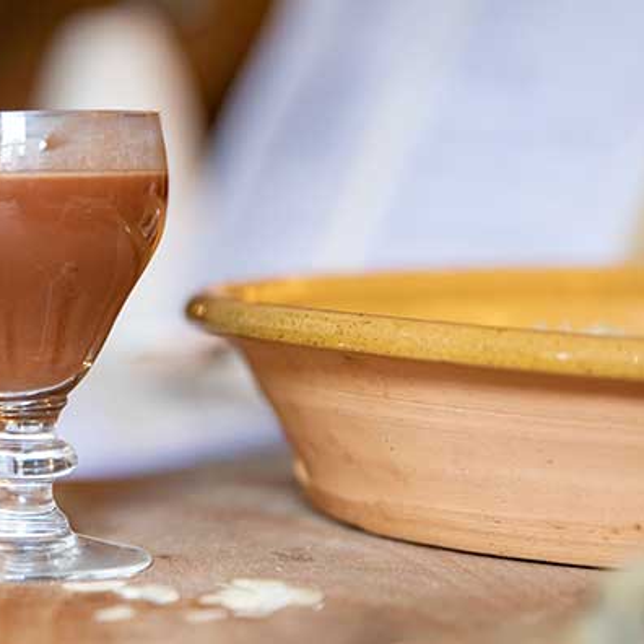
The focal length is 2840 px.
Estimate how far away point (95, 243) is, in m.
0.698
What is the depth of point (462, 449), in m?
0.712
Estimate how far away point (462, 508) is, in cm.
72.2
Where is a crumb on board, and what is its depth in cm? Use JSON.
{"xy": [261, 597], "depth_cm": 68.6}
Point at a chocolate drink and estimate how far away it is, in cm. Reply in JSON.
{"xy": [21, 265], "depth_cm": 69.8}
